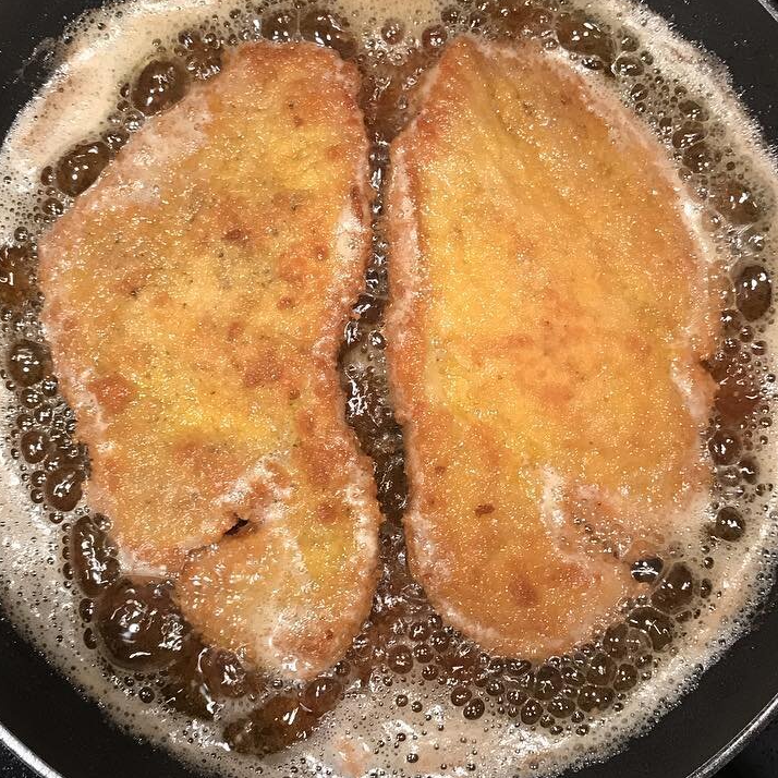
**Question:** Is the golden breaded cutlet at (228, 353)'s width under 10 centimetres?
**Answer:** yes

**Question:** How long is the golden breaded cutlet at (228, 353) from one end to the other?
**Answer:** About 16.8 centimetres.

